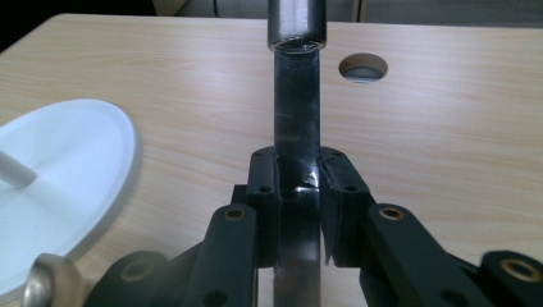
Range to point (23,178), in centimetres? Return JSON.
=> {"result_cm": 24.1}
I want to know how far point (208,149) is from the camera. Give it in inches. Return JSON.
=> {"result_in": 9.9}
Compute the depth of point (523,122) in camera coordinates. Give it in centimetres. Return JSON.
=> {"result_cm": 21.6}
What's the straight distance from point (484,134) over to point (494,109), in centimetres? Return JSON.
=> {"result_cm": 3.1}
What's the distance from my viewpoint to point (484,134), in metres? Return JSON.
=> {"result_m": 0.215}
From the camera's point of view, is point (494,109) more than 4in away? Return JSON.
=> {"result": true}
